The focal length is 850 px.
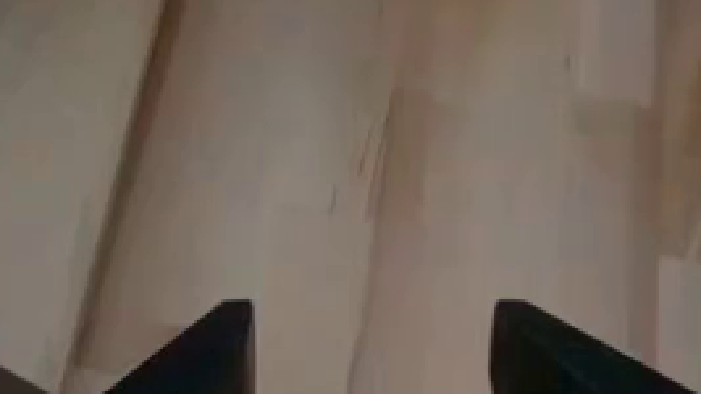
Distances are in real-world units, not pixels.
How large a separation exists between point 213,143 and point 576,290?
0.184 metres

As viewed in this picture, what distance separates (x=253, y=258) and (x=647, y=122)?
215 millimetres

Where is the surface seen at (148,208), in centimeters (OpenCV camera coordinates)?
(-9.3, 0.6, 38.6)

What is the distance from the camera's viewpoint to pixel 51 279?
32.3 cm

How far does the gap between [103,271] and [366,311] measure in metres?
0.118

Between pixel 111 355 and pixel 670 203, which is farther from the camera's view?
pixel 670 203

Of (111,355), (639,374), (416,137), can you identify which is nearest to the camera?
(639,374)

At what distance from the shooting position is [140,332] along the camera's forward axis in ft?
1.198

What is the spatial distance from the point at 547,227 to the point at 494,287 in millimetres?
42

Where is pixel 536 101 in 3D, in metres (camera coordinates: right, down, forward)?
(0.094, -0.049, 0.439)

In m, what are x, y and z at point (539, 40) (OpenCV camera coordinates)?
(0.099, -0.082, 0.452)

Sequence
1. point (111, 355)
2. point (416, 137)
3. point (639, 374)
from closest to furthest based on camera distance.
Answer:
1. point (639, 374)
2. point (111, 355)
3. point (416, 137)

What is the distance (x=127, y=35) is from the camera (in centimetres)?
36.6

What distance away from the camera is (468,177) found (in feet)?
1.368

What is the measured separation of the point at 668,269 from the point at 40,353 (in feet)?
0.947

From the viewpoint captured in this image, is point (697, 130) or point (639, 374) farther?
point (697, 130)

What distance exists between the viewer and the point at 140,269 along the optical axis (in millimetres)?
375

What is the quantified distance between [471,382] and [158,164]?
0.570 feet

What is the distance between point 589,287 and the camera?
1.332ft

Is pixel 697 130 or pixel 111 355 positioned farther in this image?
pixel 697 130

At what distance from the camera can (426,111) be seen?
0.427m

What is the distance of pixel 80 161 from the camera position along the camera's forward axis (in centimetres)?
34.2

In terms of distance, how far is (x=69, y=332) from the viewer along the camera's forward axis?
31.7cm
